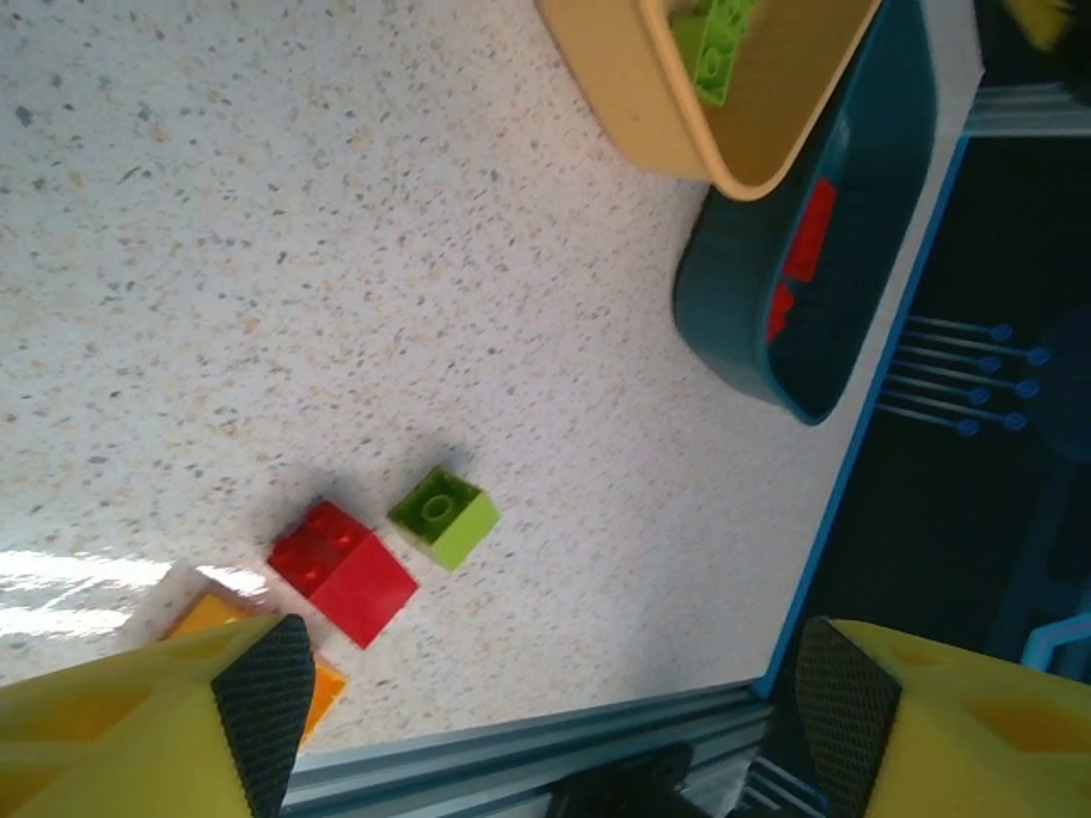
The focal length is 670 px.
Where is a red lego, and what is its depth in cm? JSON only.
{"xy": [334, 561], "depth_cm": 22.9}
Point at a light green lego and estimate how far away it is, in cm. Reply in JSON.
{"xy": [449, 515], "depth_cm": 26.9}
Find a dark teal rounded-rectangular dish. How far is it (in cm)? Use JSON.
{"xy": [870, 149], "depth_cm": 48.2}
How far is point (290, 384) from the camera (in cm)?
23.1
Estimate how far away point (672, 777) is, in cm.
55.7
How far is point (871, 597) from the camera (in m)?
0.720
